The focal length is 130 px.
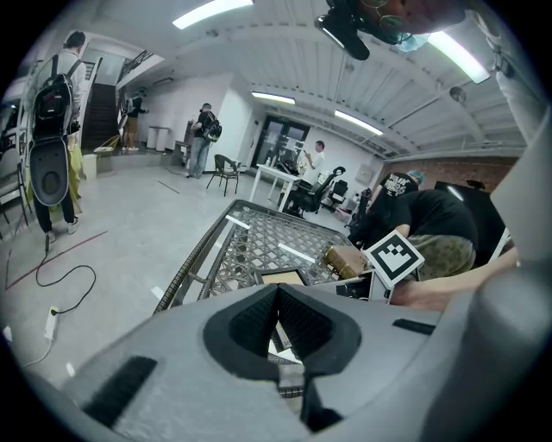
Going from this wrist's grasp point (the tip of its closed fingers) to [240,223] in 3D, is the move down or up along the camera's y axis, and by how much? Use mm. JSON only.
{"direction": "up", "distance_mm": 42}

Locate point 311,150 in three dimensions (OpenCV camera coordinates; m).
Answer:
(1.258, -2.406, 4.139)

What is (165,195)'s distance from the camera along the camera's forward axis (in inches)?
61.52

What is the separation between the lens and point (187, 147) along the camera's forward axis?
2.46m

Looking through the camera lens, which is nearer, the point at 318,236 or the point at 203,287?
the point at 203,287

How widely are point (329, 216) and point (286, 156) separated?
104.46 inches

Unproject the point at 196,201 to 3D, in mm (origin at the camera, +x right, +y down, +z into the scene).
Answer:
(-1186, -271, 1764)

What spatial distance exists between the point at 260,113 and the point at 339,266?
5570 mm

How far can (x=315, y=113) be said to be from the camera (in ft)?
10.43

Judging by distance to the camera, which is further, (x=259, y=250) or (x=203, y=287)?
(x=259, y=250)

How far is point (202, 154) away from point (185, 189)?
103.7 cm

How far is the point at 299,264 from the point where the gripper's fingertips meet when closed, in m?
0.26

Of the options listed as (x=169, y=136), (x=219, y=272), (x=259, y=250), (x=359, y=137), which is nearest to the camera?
(x=219, y=272)

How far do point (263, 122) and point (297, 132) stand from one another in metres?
1.46

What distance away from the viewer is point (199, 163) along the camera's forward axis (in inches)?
99.68

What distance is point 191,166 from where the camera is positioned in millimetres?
2445

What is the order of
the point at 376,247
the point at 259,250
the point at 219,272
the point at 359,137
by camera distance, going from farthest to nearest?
the point at 359,137, the point at 259,250, the point at 219,272, the point at 376,247

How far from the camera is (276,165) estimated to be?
85.35 inches

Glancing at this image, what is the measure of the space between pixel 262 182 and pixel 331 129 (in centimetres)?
298.2

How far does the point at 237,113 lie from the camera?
10.031ft

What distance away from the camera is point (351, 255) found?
1.242ft

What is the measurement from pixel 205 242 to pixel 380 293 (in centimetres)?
34.3

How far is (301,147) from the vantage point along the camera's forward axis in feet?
14.07

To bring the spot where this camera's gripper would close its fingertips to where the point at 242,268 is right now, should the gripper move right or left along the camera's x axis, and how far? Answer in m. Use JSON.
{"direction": "left", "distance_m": 0.081}

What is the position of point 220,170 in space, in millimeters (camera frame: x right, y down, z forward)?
(-961, -858, 2092)

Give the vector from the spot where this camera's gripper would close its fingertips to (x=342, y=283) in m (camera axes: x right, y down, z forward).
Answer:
(0.095, 0.044, 0.065)
